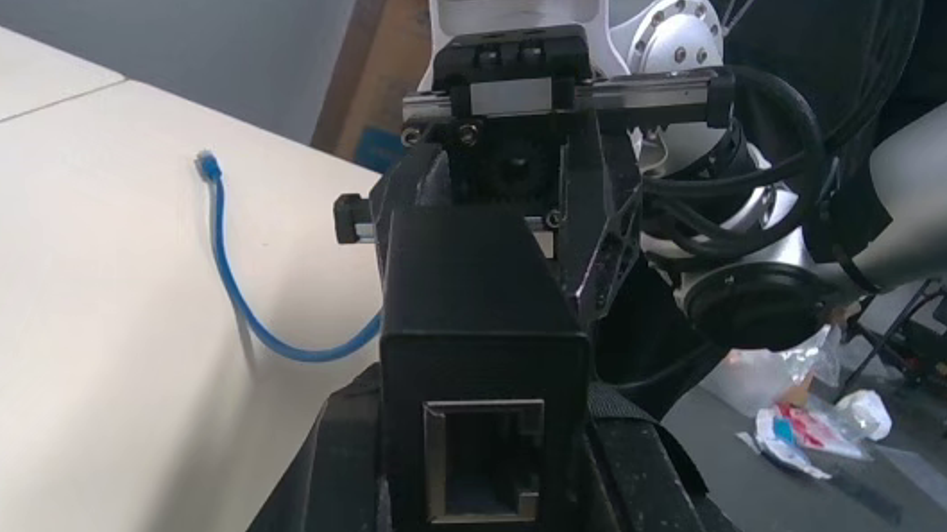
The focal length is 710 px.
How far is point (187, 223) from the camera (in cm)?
41.1
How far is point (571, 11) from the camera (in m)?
0.167
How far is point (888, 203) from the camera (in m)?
0.302
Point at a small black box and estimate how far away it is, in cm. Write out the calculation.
Location: (478, 468)
Endpoints: (391, 479), (568, 479)
Apparent size = 568 - 391 = 177 px
Actual size ≈ 1.8 cm
Distance from the camera = focal length · actual size / apparent size = 710 · 1.8 / 177 = 7.2 cm
